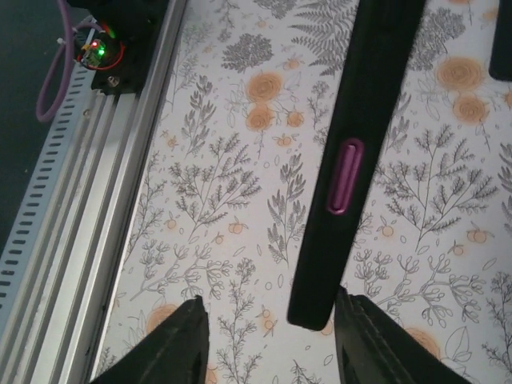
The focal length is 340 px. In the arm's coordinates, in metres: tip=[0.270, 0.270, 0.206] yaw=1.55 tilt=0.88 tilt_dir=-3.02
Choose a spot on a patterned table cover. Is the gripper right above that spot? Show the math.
Patterned table cover: pixel (480, 262)
Going straight down, the gripper lands at: (281, 318)
Gap right in the image ~ 0.123 m
Gap up in the image ~ 0.053 m
Image right, in the arm's axes = (cos(yaw), sin(yaw)) = (cos(1.55), sin(1.55)) = (0.021, 1.000)
Image up, in the arm's axes = (-sin(yaw), cos(yaw)) = (-1.000, 0.021)
Move = gap right * image right + gap up * image up = 0.123 * (0.021, 1.000) + 0.053 * (-1.000, 0.021) = (-0.050, 0.124) m
Target = tip + move = (0.270, 0.270) + (-0.050, 0.124) = (0.220, 0.394) m
Distance to move = sqrt((-0.050)**2 + 0.124**2) = 0.134 m
Lined up (within 0.02 m)? 0.134 >= 0.02, so no
